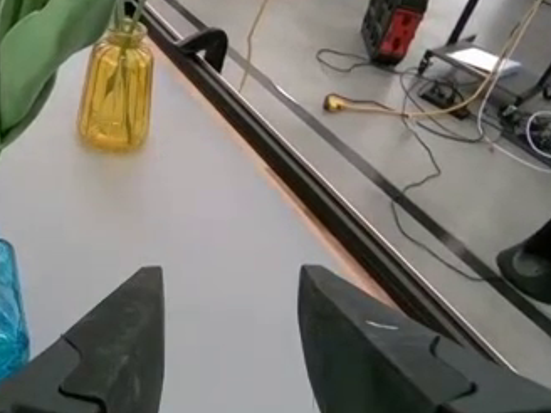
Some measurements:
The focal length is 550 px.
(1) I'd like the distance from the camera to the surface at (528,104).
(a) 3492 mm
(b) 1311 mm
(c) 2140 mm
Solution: (a)
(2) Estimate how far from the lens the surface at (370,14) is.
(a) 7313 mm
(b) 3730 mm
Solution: (b)
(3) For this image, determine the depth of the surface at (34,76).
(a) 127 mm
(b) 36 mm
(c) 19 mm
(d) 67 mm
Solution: (a)
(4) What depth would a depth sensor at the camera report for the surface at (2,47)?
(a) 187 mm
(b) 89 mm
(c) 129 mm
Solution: (c)
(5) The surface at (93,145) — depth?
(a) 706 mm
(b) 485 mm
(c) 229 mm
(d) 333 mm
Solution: (b)
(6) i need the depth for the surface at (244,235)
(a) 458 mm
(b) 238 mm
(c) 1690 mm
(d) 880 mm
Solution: (a)
